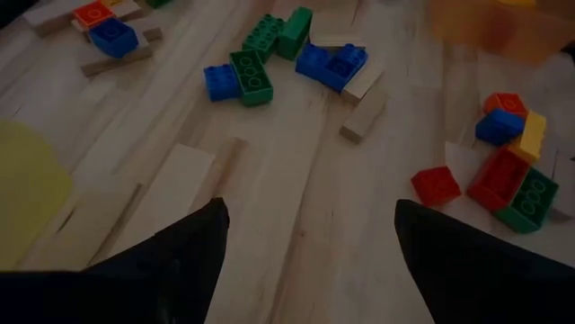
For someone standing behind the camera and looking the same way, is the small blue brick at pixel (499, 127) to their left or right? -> right
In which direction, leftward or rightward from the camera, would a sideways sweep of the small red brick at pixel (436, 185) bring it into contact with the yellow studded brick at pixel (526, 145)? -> rightward
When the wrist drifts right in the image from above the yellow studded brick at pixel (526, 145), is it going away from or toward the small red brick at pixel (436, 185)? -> away from
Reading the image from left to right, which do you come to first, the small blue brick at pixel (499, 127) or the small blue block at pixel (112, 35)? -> the small blue block
